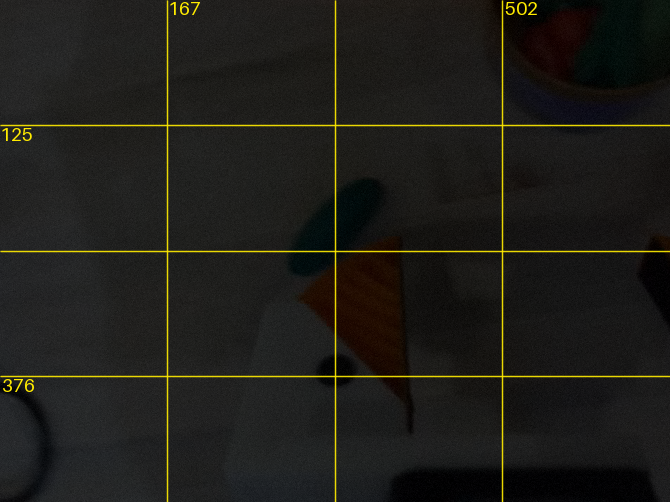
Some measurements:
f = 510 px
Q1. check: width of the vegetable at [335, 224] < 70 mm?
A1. Yep.

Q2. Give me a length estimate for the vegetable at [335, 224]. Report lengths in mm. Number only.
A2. 90

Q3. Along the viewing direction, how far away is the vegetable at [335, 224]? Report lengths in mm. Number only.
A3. 363

